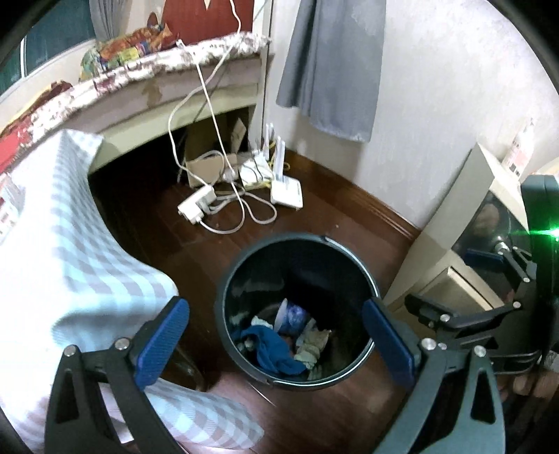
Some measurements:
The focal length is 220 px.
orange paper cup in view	false
